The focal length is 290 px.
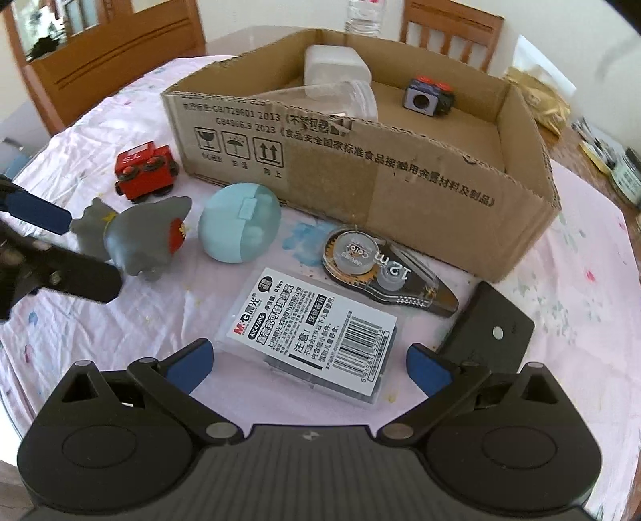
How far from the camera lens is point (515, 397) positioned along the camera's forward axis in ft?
0.20

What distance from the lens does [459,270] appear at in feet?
0.57

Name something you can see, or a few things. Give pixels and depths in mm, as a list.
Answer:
- labelled pencil-lead box [317, 336]: 144 mm
- black flat plate [493, 328]: 148 mm
- correction tape dispenser [381, 268]: 165 mm

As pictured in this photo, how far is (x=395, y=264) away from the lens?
16.7 centimetres

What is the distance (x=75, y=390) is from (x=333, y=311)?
0.12m

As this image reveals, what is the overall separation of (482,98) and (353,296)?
0.967ft

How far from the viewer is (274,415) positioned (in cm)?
13.2

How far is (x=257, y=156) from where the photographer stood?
0.17 m

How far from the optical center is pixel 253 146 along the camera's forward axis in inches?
6.50

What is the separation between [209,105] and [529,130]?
0.23 metres

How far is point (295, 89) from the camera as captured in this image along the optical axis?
0.585 ft

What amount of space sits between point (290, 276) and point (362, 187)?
0.06 metres

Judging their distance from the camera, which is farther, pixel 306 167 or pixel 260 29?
pixel 260 29

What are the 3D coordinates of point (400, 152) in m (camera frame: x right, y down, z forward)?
(0.042, -0.058, 0.128)

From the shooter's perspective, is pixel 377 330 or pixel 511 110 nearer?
pixel 377 330

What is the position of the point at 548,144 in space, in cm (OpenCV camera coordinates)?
(34.3, -18.8, 29.7)

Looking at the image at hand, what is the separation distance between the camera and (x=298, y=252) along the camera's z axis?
182 millimetres

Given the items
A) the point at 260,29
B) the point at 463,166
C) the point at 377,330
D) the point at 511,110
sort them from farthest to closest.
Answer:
the point at 260,29 → the point at 511,110 → the point at 377,330 → the point at 463,166
